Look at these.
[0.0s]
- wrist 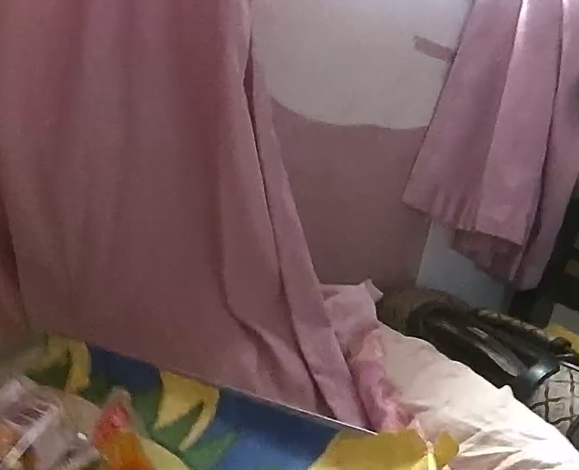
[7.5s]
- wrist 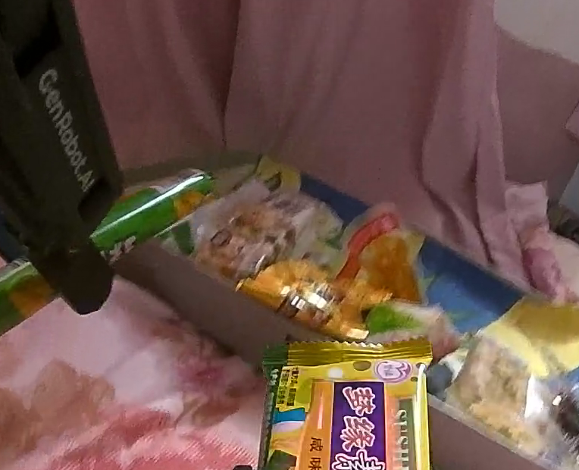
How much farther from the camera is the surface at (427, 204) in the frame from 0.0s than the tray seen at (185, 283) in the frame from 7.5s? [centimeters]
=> 47.0
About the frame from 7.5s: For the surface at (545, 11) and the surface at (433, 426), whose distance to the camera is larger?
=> surface at (545, 11)
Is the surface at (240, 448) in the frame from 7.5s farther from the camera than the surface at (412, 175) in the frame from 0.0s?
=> Nope.
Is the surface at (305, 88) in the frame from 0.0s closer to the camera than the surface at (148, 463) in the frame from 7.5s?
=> Nope.
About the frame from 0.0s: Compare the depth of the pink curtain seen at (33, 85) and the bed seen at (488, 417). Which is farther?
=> pink curtain
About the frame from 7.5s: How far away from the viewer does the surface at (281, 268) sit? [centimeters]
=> 29.3
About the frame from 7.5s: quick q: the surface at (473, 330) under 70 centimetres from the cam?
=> Yep.
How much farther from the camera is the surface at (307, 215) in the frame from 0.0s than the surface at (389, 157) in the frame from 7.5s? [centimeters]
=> 10.7
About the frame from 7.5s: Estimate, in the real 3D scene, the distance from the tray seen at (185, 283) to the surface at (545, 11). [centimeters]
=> 64.7
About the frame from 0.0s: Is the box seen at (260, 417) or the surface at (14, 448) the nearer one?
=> surface at (14, 448)
